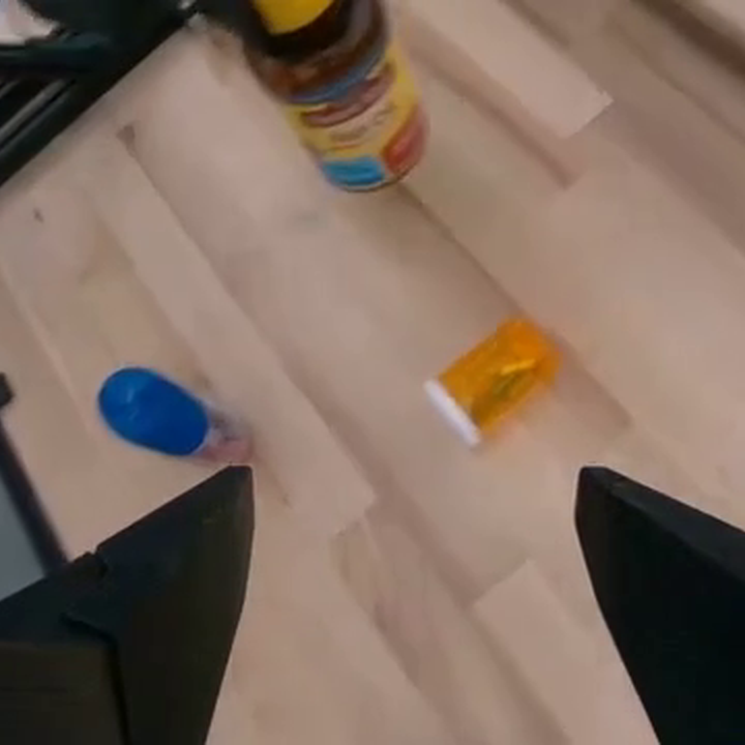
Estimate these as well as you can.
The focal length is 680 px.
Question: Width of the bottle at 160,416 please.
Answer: 0.037 metres.

